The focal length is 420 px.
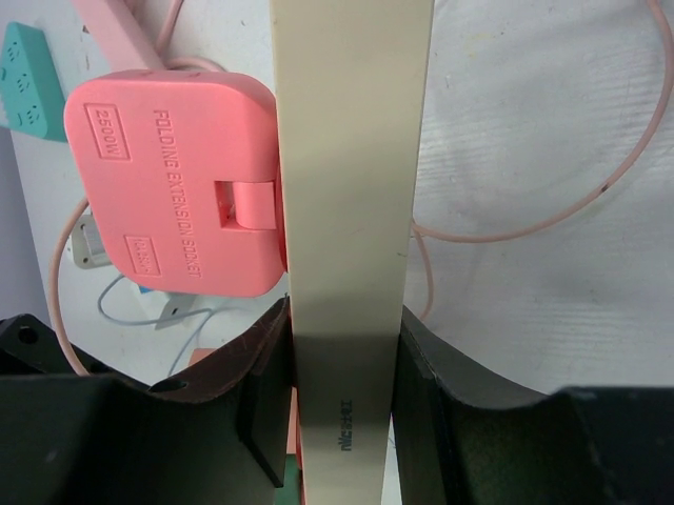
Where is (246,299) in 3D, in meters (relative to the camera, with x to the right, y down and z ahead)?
(-0.085, 0.035, 0.358)

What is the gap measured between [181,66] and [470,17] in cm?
25.9

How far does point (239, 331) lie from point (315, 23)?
1.071ft

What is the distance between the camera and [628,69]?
0.17 m

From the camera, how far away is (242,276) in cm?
12.7

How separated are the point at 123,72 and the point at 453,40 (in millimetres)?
170

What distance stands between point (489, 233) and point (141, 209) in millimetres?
171

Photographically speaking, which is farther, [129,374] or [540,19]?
[129,374]

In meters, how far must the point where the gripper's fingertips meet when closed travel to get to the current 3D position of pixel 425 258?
0.11

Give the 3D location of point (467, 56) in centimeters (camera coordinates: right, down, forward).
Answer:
(6.3, -10.6, 21.4)

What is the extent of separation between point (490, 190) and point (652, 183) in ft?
0.23

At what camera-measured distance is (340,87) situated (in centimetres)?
8.4

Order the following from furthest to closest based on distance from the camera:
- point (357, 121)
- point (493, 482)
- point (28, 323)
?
point (28, 323), point (357, 121), point (493, 482)

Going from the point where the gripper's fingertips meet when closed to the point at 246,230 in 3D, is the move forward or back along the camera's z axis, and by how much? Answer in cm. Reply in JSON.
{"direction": "back", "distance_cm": 2.9}

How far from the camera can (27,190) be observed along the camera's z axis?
653 millimetres

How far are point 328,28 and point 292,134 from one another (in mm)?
22

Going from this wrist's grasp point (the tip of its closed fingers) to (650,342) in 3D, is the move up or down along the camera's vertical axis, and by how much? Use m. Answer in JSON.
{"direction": "down", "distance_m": 0.020}

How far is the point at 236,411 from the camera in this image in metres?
0.07

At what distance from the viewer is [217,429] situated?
0.06 meters

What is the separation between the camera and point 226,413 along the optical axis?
0.203 feet

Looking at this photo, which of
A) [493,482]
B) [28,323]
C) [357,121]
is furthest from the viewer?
[28,323]

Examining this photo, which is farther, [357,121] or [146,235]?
[146,235]

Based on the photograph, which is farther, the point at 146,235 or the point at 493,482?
the point at 146,235

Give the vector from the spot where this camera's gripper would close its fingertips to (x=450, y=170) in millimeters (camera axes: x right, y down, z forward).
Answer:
(60, -67, 81)

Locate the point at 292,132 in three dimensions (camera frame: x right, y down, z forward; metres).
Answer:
(-0.011, -0.027, 0.088)

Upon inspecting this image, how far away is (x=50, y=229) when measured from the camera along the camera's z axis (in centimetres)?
62.2

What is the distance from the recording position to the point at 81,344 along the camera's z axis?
61.9cm
